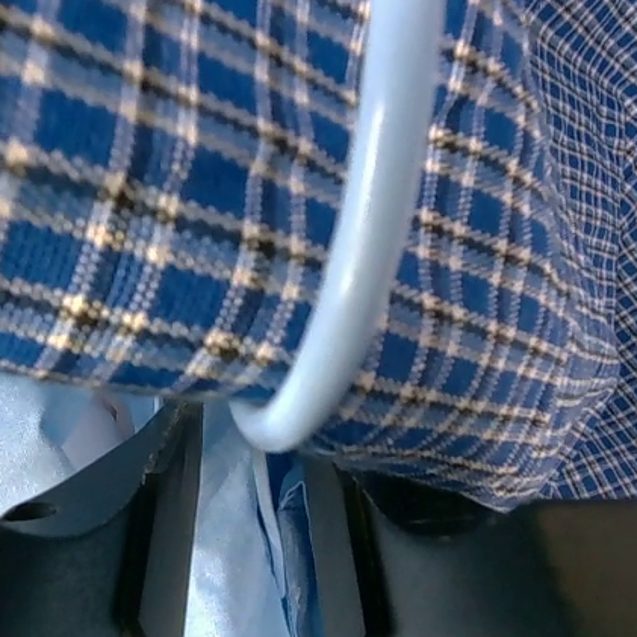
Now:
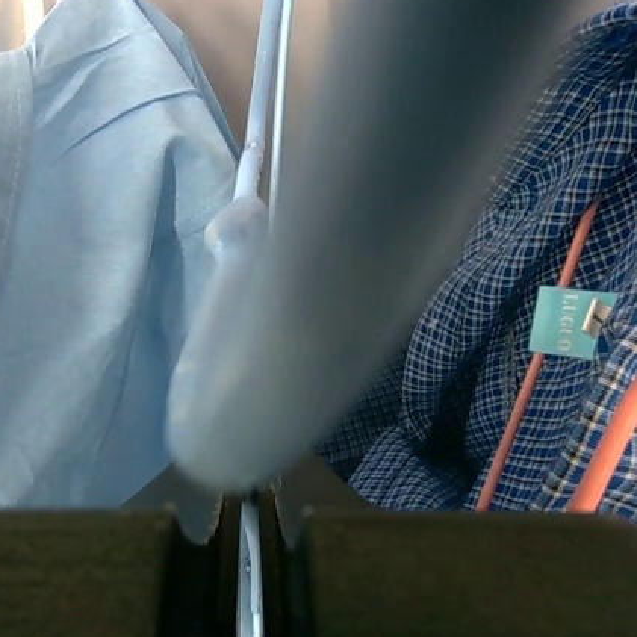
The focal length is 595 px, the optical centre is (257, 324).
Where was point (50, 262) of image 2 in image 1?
out of view
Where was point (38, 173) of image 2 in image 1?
out of view
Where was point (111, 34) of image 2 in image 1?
out of view
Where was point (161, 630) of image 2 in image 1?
on the gripper
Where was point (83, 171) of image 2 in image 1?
out of view
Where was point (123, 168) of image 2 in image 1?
out of view
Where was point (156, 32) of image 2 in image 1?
out of view
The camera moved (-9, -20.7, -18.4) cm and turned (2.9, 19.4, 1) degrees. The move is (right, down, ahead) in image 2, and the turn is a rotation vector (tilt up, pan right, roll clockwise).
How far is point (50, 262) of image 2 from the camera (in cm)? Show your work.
In image 1: out of view, so can't triangulate
Depth ~ 19.6 cm
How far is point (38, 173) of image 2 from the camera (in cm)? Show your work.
In image 1: out of view, so can't triangulate
Depth ~ 19.5 cm
